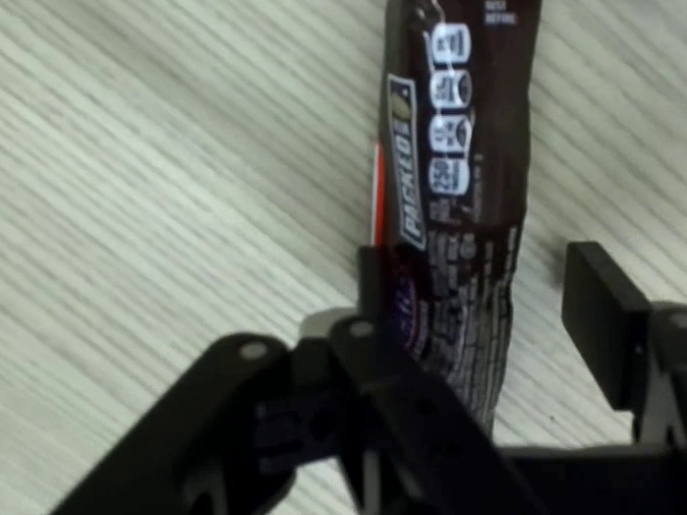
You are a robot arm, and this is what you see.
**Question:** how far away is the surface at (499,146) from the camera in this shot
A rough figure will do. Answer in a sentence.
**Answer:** The surface at (499,146) is at a depth of 14 cm.

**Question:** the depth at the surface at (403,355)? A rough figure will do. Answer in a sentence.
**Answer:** Measured from the camera, the surface at (403,355) is 12 cm away.

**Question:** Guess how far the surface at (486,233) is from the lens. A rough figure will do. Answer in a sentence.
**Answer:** The camera is separated from the surface at (486,233) by 15 cm.

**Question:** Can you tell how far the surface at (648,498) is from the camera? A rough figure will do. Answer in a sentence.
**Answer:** The camera sees the surface at (648,498) at a depth of 9 cm.

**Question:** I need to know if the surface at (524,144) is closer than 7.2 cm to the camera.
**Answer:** no

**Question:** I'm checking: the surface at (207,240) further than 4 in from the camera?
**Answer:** yes

